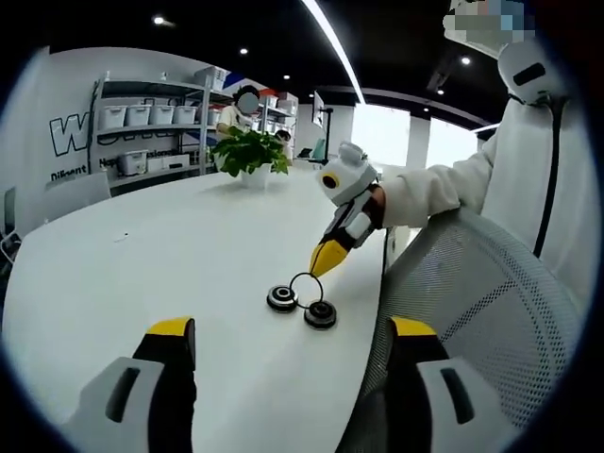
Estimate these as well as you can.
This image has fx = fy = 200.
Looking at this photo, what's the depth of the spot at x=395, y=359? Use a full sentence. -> From the look of it, the spot at x=395, y=359 is 7.1 cm from the camera.
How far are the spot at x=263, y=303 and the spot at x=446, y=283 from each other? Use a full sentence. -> The 3D distance between the spot at x=263, y=303 and the spot at x=446, y=283 comes to 25.8 cm.
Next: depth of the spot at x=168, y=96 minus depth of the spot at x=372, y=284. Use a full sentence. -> Relative to the camera, the spot at x=168, y=96 is deeper than the spot at x=372, y=284 by 160.2 cm.
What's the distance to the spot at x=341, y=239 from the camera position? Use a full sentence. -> From the look of it, the spot at x=341, y=239 is 23.8 cm from the camera.
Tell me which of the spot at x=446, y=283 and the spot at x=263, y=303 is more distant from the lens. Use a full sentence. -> Of the pair the spot at x=446, y=283 and the spot at x=263, y=303, the one farther out is the spot at x=263, y=303.
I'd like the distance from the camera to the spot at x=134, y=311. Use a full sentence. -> Relative to the camera, the spot at x=134, y=311 sits at a depth of 20.0 cm.
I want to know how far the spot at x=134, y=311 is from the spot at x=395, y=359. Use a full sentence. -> distance from the spot at x=134, y=311 to the spot at x=395, y=359 is roughly 31.7 cm
